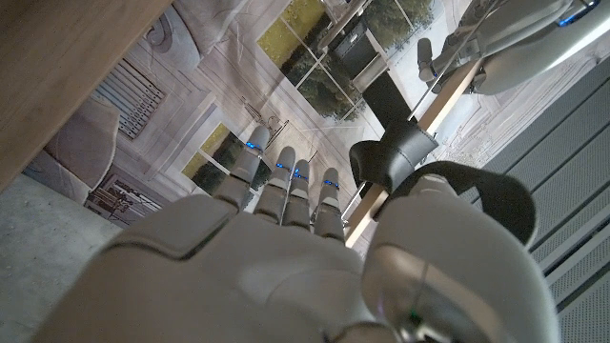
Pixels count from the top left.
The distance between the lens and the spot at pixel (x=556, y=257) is 0.92 m.
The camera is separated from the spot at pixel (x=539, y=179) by 1.14 m.
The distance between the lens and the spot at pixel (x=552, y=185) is 1.09 m.
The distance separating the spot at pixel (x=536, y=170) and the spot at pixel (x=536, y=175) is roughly 0.04 m.
